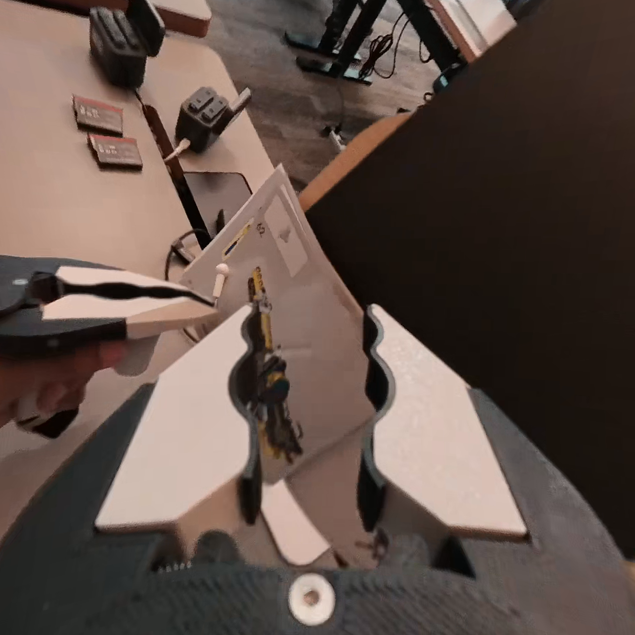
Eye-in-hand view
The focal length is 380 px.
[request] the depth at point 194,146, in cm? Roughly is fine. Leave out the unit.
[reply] 56
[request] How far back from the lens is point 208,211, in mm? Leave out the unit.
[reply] 529
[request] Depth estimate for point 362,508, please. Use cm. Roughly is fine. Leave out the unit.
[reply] 8
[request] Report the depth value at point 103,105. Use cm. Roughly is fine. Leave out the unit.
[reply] 50
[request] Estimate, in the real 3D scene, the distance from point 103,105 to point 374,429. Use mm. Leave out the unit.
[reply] 593
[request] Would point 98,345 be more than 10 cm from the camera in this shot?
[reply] Yes.
